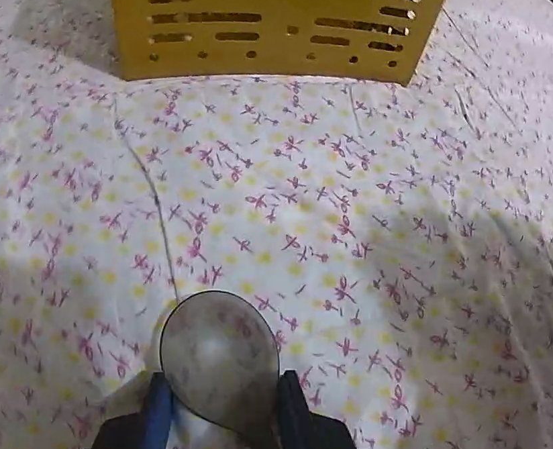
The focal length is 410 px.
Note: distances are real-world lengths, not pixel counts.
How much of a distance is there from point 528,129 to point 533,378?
15.1 centimetres

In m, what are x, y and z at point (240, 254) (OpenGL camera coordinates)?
(-0.012, -0.010, -0.139)

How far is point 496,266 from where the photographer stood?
158 mm

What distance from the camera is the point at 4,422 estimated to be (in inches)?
3.76

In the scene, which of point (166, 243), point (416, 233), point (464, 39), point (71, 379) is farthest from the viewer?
point (464, 39)

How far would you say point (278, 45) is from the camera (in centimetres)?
18.0

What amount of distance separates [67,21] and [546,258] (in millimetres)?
279

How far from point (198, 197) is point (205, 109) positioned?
0.046 metres

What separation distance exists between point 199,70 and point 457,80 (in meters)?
0.149

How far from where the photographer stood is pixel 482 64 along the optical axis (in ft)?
0.797

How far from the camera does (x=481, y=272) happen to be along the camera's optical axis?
15.4cm

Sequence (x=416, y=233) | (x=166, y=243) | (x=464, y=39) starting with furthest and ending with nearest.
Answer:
1. (x=464, y=39)
2. (x=416, y=233)
3. (x=166, y=243)

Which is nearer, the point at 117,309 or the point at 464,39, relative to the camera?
the point at 117,309

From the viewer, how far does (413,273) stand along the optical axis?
0.485 ft

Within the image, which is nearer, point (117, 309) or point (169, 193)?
point (117, 309)

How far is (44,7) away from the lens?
204 mm

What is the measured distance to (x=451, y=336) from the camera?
0.452 ft

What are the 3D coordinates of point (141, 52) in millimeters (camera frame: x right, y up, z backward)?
(-57, 79, -168)

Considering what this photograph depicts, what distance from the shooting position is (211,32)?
16.7cm

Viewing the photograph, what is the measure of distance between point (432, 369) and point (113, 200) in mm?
128

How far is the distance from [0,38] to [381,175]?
0.717ft

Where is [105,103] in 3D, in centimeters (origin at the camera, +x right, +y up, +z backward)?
(-7.3, 5.5, -16.5)

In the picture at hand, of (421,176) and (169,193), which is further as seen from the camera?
(421,176)
